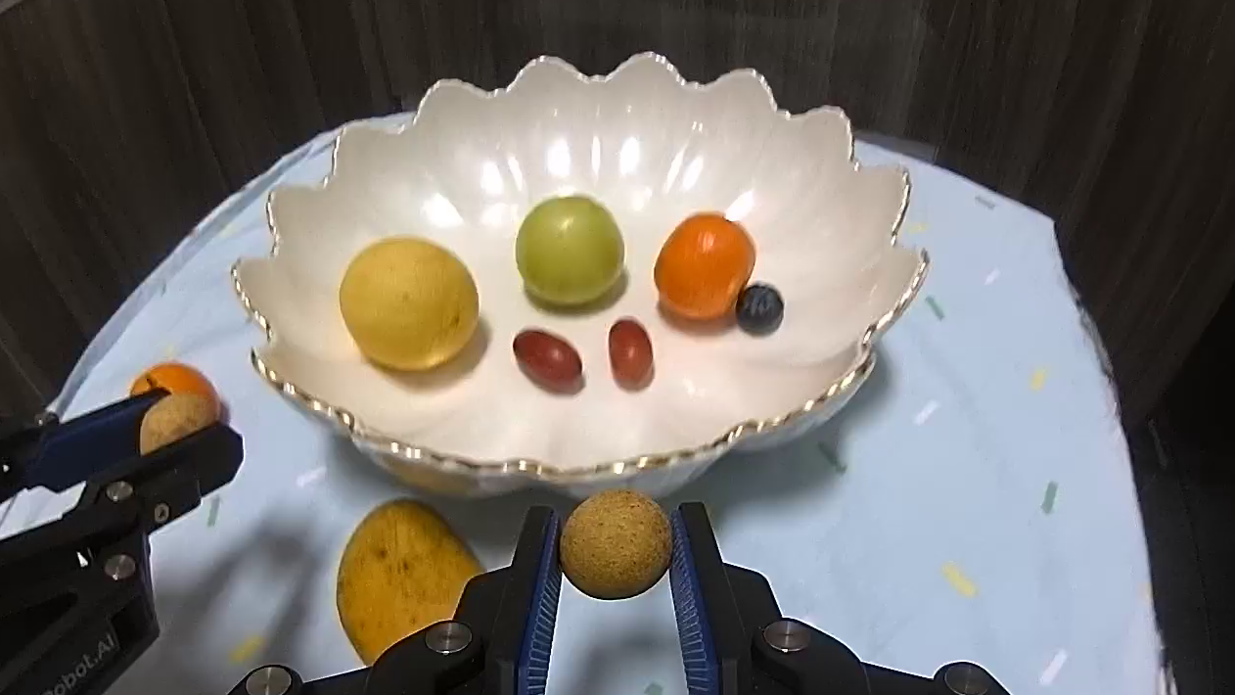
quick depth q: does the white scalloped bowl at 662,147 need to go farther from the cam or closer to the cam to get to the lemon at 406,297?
closer

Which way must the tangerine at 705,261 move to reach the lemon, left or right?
left

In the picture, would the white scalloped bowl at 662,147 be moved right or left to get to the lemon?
left

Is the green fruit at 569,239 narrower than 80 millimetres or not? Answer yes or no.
yes

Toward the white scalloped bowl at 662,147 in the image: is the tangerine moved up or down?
up

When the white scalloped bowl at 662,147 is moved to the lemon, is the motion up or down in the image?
down

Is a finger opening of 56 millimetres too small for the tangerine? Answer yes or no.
no

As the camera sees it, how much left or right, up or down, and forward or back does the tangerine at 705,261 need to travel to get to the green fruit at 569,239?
54 millimetres left; 11 millimetres up; 12 millimetres forward

